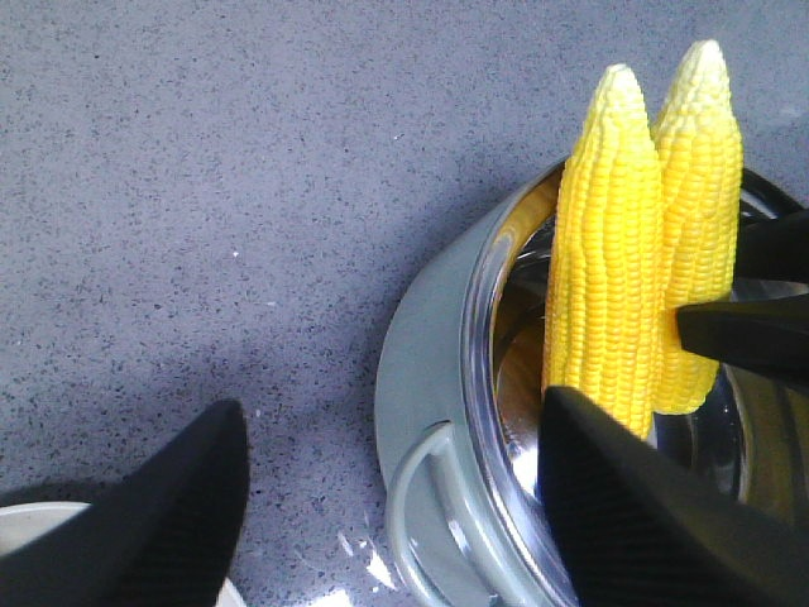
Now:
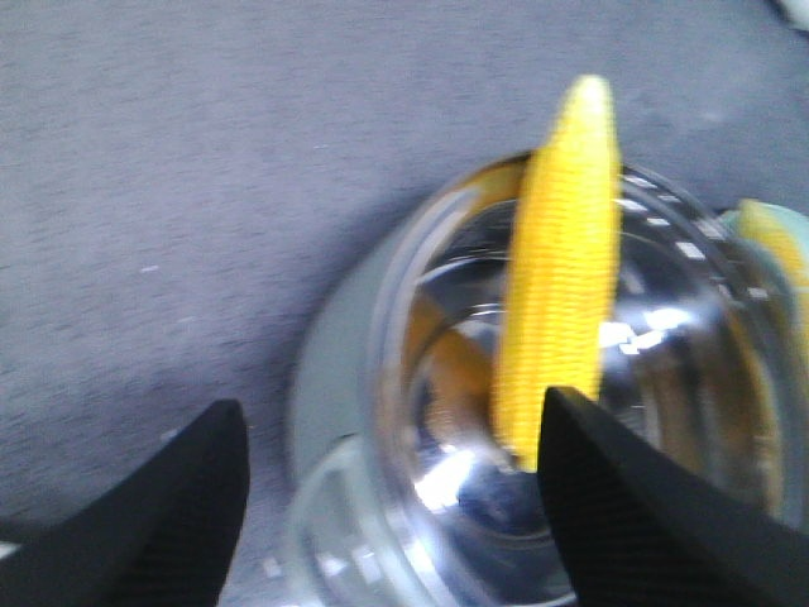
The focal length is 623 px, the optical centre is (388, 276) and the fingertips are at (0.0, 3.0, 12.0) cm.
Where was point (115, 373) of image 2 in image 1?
[207, 352]
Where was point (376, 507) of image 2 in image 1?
[472, 491]
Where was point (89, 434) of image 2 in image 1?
[182, 409]
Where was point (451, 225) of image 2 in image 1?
[533, 219]
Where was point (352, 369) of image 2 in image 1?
[443, 356]
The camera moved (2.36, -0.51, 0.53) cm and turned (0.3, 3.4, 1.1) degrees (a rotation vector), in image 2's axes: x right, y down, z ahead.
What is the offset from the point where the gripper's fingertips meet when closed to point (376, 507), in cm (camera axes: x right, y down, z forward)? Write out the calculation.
In image 1: (472, 491)
Lens distortion: small
Corrected for the turn = (472, 491) rotated by (-0.3, -3.4, -1.1) degrees = (439, 492)
Shift in x = 439 − 376 = 63 px
Pixels from centre = 439 − 388 = 51 px
Depth = (focal length × move right − pixels from centre × move ahead) / shift = (623 × 2.36 − 51 × 0.53) / 63 = (1470.28 − 27.03) / 63 = 1443.25 / 63 = 22.9 cm
Right of the camera = (x − centre x) × depth / focal length = (376 − 388) × 22.9 / 623 = -0.4 cm
Down from the camera = (y − centre y) × depth / focal length = (507 − 276) × 22.9 / 623 = 8.5 cm
From the fingertips = (right, down, depth) − fingertips = (-0.4, 8.5, 22.9) − (0.0, 3.0, 12.0) = (-0.4, 5.5, 10.9) cm
Between the fingers? no
